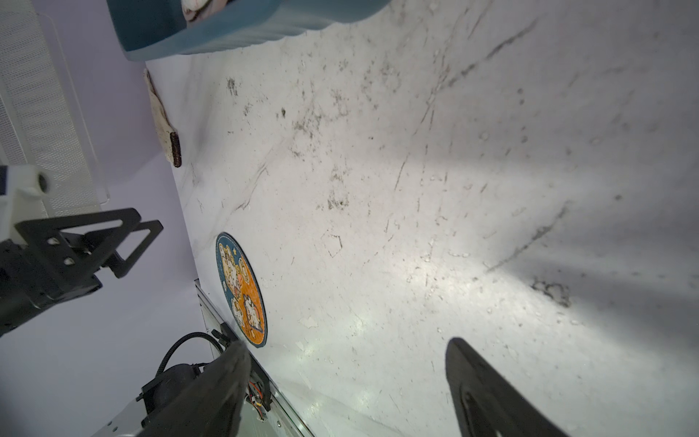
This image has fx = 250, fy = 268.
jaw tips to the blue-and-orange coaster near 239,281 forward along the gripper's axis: 0.238 meters.
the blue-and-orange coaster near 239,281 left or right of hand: Left.
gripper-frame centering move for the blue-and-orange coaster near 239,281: Left 0.170 meters / down 0.172 meters.
